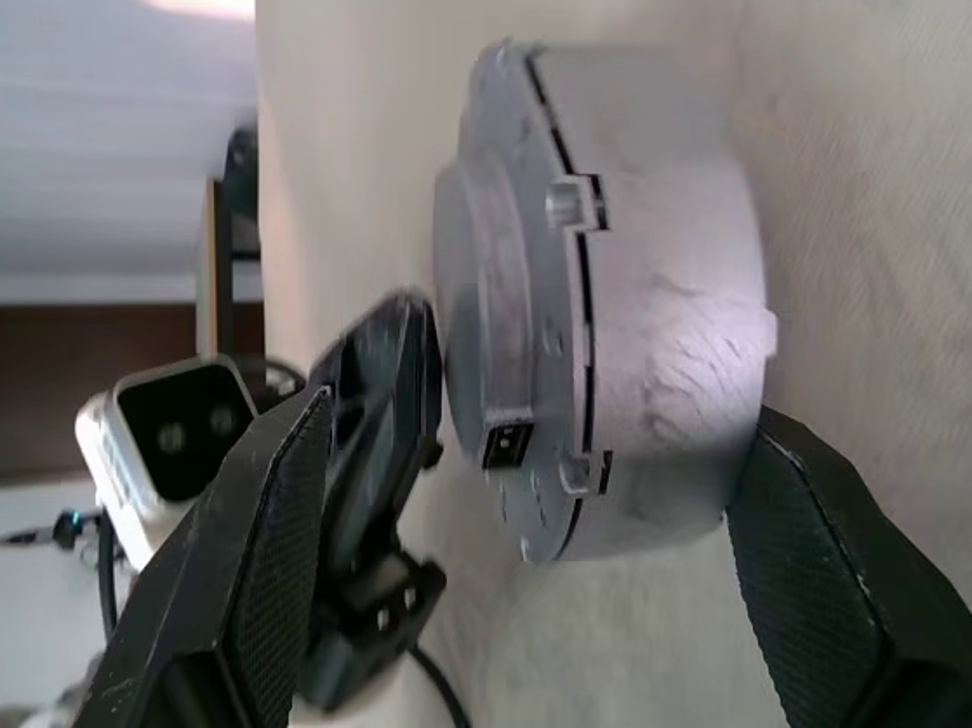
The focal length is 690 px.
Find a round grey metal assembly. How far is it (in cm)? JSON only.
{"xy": [607, 324], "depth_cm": 7.8}
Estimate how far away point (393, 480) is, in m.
0.15
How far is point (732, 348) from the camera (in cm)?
8.2
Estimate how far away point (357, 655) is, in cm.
16.9
